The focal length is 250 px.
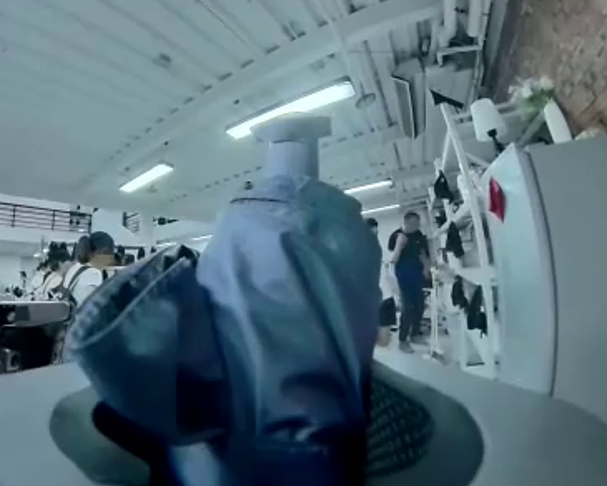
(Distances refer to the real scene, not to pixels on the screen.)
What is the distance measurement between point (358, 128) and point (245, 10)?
2.260m

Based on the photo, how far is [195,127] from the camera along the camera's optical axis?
256.5cm

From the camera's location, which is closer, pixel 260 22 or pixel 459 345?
pixel 260 22

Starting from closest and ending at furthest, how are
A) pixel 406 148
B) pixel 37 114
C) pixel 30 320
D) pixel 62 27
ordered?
1. pixel 30 320
2. pixel 62 27
3. pixel 37 114
4. pixel 406 148

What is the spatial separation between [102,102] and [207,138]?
1.351 m

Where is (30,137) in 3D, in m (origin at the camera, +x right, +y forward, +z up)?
(-3.153, 1.738, 1.208)

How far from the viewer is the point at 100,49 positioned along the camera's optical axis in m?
1.179

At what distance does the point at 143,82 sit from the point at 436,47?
8.119 ft

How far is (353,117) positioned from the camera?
9.645ft

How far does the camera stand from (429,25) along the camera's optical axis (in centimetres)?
158.7

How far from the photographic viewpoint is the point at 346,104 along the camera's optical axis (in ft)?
8.610

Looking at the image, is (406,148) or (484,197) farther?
(406,148)

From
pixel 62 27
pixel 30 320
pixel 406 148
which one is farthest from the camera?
pixel 406 148

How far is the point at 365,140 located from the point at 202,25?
2590 millimetres

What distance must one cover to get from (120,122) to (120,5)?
1.457 m

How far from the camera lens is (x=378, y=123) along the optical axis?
10.399 feet

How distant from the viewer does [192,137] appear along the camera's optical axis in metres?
2.757

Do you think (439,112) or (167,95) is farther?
(439,112)

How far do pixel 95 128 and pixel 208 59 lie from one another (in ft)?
5.436

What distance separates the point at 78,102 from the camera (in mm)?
1594

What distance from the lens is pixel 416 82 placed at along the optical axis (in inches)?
76.32

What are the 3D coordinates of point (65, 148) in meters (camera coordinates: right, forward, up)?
(-3.016, 2.209, 1.182)

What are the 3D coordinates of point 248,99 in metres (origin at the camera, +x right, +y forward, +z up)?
(-0.521, 2.270, 1.467)
